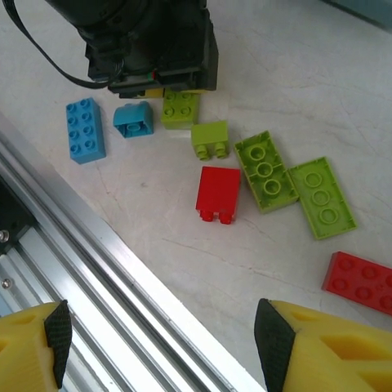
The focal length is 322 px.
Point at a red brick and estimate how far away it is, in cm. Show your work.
Pixel: (218, 193)
Edge pixels: (197, 191), (238, 197)
Size in the image = √((238 - 197)² + (197 - 191)²) = 41 px
True size ≈ 3.3 cm
Distance = focal length · true size / size in the image = 322 · 3.3 / 41 = 25.9 cm
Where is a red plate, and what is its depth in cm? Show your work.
Pixel: (373, 282)
Edge pixels: (370, 308), (385, 266)
Size in the image = √((385 - 370)² + (308 - 266)²) = 45 px
True size ≈ 3.2 cm
Distance = focal length · true size / size in the image = 322 · 3.2 / 45 = 22.9 cm
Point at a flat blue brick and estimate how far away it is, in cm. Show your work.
Pixel: (85, 129)
Edge pixels: (80, 100), (89, 162)
Size in the image = √((89 - 80)² + (162 - 100)²) = 63 px
True size ≈ 6.5 cm
Distance = focal length · true size / size in the image = 322 · 6.5 / 63 = 33.2 cm
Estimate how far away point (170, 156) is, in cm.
31.7
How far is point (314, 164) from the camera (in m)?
0.27
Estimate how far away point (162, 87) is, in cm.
24.6
